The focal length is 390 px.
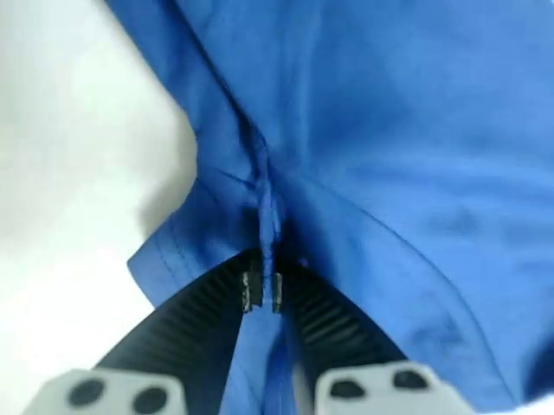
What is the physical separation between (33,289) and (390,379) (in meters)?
0.125

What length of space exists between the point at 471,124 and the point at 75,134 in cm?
11.7

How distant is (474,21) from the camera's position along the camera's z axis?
0.102 meters

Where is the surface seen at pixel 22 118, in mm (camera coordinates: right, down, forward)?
(-74, -25, 117)

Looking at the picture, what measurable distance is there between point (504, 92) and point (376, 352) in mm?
79

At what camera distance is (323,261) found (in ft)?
0.422

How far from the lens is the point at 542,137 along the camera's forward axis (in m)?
0.114

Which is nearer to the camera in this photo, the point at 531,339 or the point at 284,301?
the point at 284,301

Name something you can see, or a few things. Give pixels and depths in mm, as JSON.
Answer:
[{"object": "blue shirt", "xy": [389, 130], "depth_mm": 112}]

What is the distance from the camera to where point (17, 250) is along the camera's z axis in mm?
134

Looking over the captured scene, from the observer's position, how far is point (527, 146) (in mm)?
115

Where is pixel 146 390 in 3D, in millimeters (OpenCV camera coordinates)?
(-23, 34, 72)

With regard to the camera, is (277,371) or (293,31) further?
(277,371)

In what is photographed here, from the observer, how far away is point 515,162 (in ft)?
0.384

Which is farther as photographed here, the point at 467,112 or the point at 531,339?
the point at 531,339

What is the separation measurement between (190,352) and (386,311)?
0.081 metres

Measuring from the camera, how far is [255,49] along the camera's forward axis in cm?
10.6

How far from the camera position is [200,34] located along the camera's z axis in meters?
0.104
